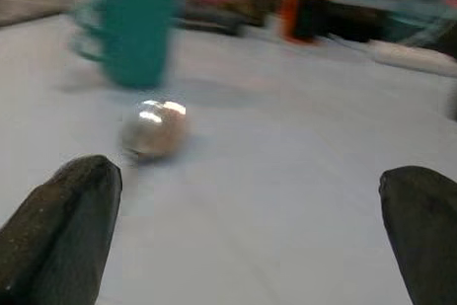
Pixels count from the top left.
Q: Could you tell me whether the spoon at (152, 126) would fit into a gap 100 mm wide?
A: Yes.
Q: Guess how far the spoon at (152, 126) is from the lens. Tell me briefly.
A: The spoon at (152, 126) has a depth from the camera of 27.2 cm.
